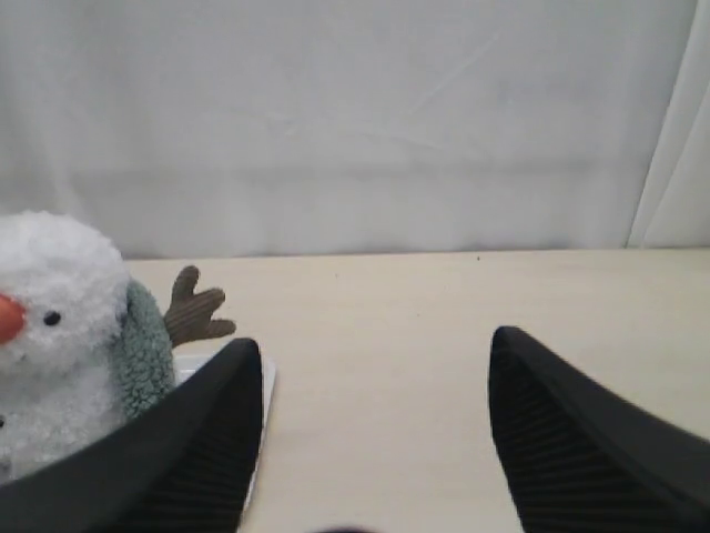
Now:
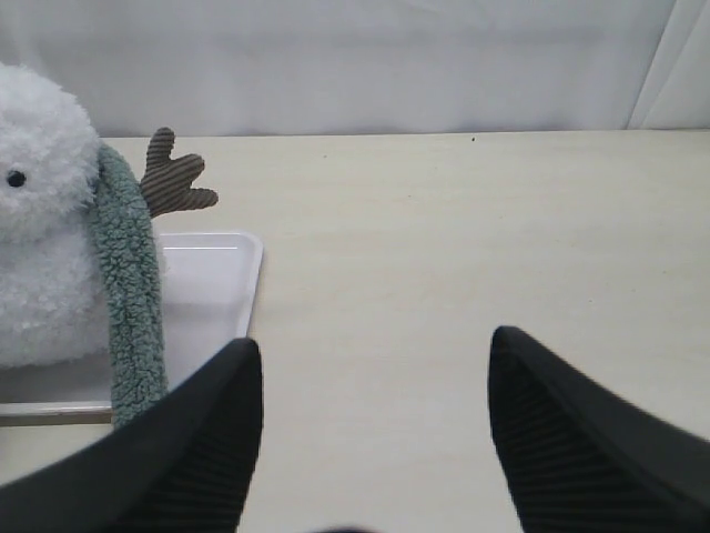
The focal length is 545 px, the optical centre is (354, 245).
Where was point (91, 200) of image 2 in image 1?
[118, 334]
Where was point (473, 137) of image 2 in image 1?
[478, 256]
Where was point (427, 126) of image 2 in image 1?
[434, 245]
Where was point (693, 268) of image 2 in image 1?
[703, 390]
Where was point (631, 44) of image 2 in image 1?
[622, 171]
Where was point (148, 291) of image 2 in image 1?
hidden
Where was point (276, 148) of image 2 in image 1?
[290, 268]
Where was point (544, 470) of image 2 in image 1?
on the gripper
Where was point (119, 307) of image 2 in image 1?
hidden
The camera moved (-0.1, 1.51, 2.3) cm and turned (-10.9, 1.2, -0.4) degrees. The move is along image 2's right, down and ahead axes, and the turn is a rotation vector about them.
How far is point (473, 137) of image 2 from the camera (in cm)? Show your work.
Same point in image 1: (478, 256)
Lens distortion: small
With the camera's turn undone = (478, 256) rotated by (10.9, -1.2, 0.4) degrees = (468, 152)
Parallax in y = 152 - 137 = 15 px
Pixels from centre = 152 - 245 = -93 px
Depth = (focal length × move down - pixels from centre × move ahead) / parallax = (545 × 1.51 - (-93) × 2.3) / 15 = (822.95 - (-213.9)) / 15 = 1036.85 / 15 = 69.1 cm
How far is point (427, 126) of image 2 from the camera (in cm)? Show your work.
Same point in image 1: (434, 245)
Lens distortion: small
With the camera's turn undone = (434, 245) rotated by (10.9, -1.2, 0.4) degrees = (424, 141)
Parallax in y = 141 - 126 = 15 px
Pixels from centre = 141 - 245 = -104 px
Depth = (focal length × move down - pixels from centre × move ahead) / parallax = (545 × 1.51 - (-104) × 2.3) / 15 = (822.95 - (-239.2)) / 15 = 1062.15 / 15 = 70.8 cm
